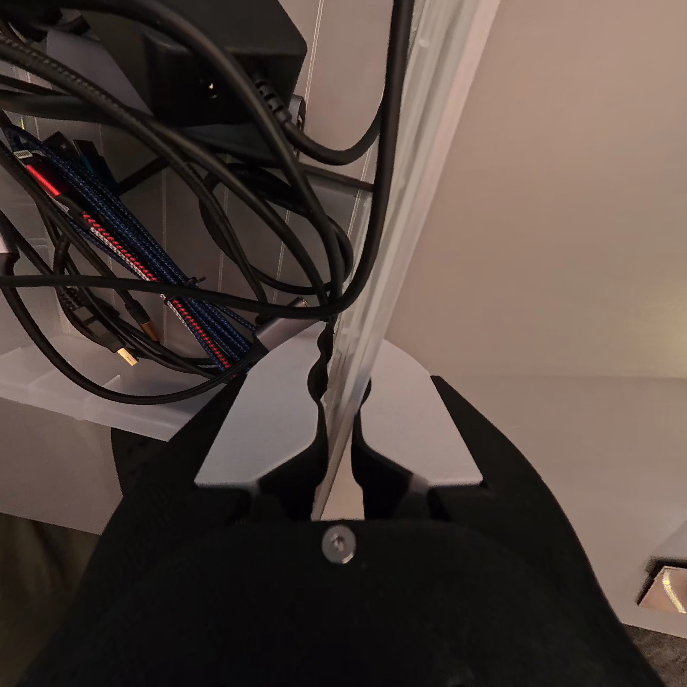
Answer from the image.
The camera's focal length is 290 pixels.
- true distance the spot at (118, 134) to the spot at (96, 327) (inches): 4.1
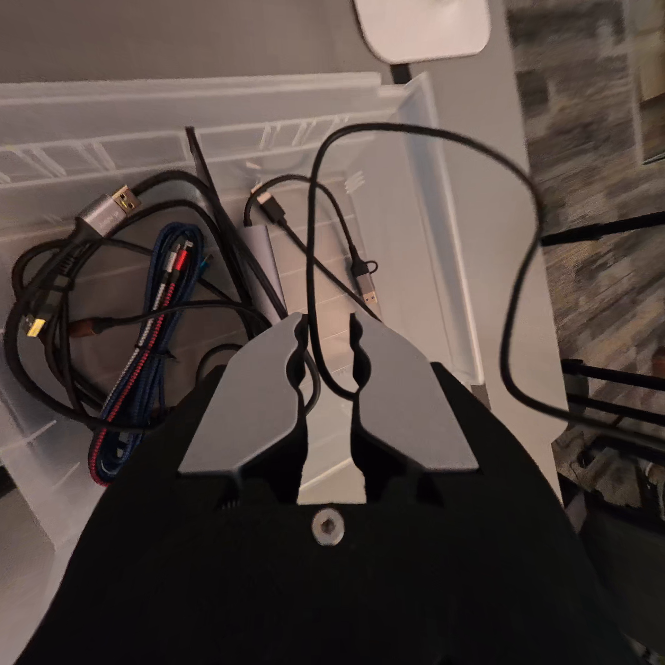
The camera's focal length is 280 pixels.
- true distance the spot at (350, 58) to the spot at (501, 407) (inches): 17.0
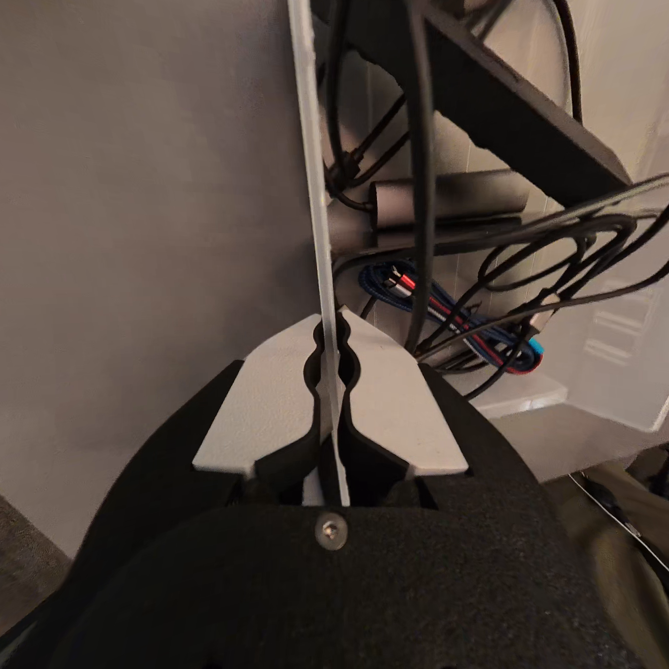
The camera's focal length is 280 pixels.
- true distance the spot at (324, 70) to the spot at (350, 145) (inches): 1.5
